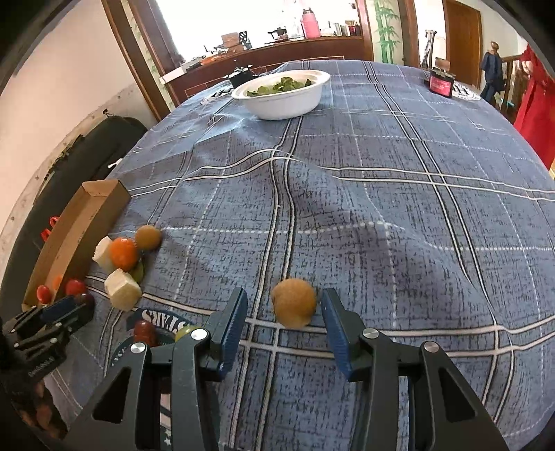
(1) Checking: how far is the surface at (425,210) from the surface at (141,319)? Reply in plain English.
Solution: Looks like 253 mm.
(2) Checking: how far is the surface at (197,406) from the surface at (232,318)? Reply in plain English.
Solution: Looks like 50 mm.
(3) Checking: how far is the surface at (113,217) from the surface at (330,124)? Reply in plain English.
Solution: Looks like 332 mm.
